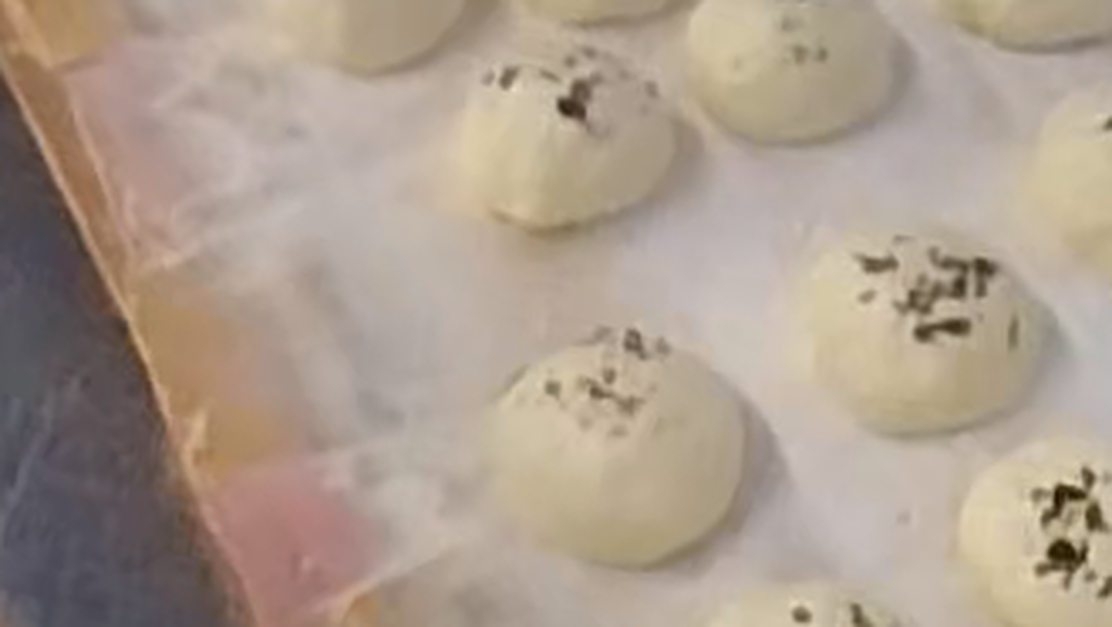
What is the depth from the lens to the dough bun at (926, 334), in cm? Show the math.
Opposite edges: (801, 334), (1052, 334)
Real size across the view ≈ 7.8 cm
Size in pixels = 1052 - 801 = 251 px
Focal length ≈ 2000 px
Depth = focal length · real size / size in pixels = 2000 · 7.8 / 251 = 62.2 cm
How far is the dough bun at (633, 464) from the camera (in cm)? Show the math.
Opposite edges: (483, 449), (747, 449)
Real size across the view ≈ 7.9 cm
Size in pixels = 747 - 483 = 264 px
Depth = focal length · real size / size in pixels = 2000 · 7.9 / 264 = 59.8 cm
